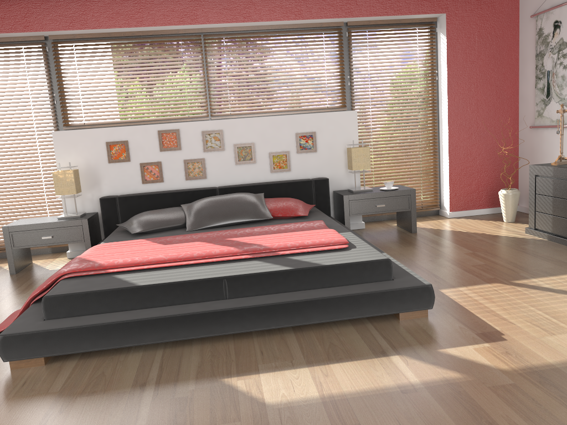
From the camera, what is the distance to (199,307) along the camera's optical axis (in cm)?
251

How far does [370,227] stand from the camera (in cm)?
511

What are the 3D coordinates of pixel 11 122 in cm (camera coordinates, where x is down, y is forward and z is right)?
(-87, 471, -261)

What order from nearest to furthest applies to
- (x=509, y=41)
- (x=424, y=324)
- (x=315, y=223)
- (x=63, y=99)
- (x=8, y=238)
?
1. (x=424, y=324)
2. (x=315, y=223)
3. (x=8, y=238)
4. (x=63, y=99)
5. (x=509, y=41)

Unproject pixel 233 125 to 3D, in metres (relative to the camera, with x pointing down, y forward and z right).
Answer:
(-0.84, 4.74, -0.48)

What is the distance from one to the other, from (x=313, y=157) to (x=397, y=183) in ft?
3.55

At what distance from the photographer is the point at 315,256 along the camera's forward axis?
113 inches

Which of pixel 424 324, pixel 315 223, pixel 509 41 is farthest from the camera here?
pixel 509 41

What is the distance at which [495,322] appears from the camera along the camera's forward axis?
8.26 feet

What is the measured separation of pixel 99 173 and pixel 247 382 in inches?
125

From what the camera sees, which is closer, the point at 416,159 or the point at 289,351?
the point at 289,351

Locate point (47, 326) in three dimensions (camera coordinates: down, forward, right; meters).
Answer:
(0.56, 2.40, -1.15)

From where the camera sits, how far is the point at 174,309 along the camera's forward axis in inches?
98.7

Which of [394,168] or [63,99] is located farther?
[394,168]

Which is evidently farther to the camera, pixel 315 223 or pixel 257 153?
pixel 257 153

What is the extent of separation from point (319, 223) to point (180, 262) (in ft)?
3.91

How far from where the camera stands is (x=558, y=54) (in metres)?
4.52

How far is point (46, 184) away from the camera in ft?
15.9

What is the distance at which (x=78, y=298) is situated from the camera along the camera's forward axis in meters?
2.50

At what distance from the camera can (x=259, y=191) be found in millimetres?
4678

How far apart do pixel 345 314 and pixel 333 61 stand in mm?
3256

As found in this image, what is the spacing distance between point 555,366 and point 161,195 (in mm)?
3473

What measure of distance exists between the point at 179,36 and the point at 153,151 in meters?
1.19
